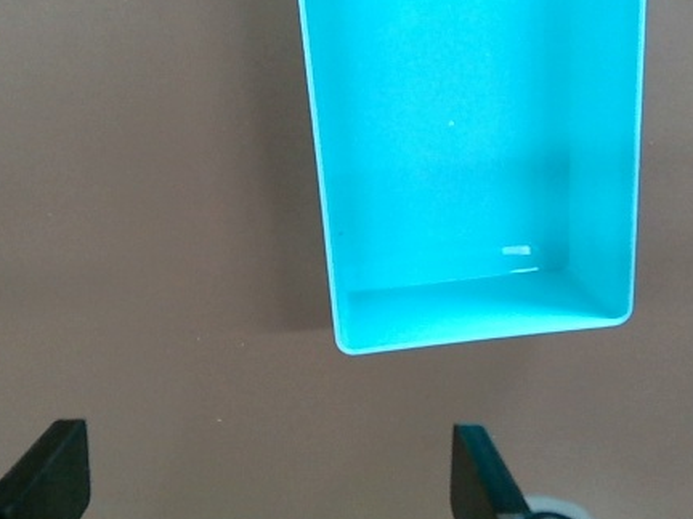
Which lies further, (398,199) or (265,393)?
(265,393)

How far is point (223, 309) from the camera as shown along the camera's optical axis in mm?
595

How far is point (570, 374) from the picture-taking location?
25.40 inches

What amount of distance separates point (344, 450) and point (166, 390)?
0.193m

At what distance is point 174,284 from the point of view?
58.2cm

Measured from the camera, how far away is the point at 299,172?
1.816 feet

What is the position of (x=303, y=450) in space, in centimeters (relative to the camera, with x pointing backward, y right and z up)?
(-65.6, -4.5, -19.7)

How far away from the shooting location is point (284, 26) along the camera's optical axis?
50.8 centimetres

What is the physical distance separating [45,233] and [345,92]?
30.2 cm

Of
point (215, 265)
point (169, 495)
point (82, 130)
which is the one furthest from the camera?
point (169, 495)

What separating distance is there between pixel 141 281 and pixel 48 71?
0.671ft

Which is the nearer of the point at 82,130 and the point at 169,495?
the point at 82,130

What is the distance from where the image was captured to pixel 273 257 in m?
0.580

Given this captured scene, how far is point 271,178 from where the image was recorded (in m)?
0.554

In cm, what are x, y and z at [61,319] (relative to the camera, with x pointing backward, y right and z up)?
(-58.7, -27.3, -5.8)

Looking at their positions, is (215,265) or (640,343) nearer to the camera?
(215,265)

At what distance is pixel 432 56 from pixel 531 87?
93mm

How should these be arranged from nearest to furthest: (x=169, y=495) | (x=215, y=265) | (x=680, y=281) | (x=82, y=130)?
(x=82, y=130), (x=215, y=265), (x=680, y=281), (x=169, y=495)

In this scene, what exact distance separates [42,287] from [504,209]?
0.439 metres

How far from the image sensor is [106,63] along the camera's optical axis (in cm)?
50.8

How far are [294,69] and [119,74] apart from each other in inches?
5.91

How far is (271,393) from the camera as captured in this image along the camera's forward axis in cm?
63.0

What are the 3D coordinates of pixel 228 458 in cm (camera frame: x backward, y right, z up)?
(-65.4, -12.3, -20.6)
